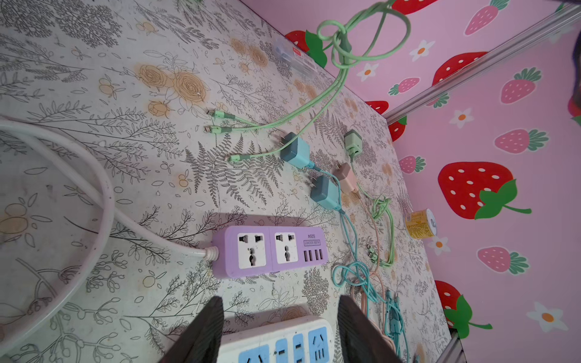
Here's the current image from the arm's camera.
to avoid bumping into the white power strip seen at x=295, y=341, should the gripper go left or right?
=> left
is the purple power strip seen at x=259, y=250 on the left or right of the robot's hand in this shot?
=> left
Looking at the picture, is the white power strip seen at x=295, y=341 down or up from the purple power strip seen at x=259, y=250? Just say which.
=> down
